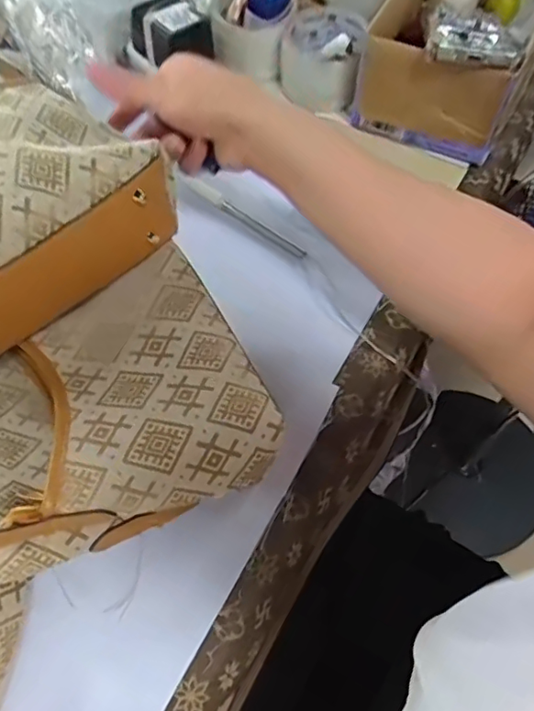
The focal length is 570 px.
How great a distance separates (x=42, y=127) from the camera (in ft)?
1.31

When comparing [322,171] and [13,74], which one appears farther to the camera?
[13,74]

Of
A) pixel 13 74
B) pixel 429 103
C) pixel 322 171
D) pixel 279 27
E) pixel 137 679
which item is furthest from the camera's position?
pixel 279 27

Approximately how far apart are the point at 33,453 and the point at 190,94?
0.846 feet

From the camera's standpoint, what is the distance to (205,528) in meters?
0.40

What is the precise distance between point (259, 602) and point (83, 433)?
0.17m

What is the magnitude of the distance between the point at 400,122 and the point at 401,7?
0.469ft

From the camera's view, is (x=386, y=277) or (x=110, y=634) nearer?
(x=110, y=634)

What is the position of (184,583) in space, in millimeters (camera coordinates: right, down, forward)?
(-58, 162, 384)

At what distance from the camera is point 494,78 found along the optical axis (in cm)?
51.7

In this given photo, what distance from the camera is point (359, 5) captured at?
2.226 feet

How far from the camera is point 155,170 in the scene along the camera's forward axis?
395mm

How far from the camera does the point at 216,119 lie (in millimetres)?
406

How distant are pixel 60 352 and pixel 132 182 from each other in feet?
0.39

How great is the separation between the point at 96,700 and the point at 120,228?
306 mm

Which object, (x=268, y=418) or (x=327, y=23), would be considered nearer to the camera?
(x=268, y=418)

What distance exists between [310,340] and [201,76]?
20.5cm

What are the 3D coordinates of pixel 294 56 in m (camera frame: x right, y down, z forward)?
(0.025, -0.285, 0.619)

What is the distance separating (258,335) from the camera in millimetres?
511

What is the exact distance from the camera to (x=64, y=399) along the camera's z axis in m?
0.36

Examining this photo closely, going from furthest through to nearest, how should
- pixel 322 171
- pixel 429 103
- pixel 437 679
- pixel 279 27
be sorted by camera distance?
pixel 279 27 > pixel 429 103 > pixel 322 171 > pixel 437 679

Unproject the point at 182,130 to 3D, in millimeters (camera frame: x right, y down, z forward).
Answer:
(-60, -151, 427)

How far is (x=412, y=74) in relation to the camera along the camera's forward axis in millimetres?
542
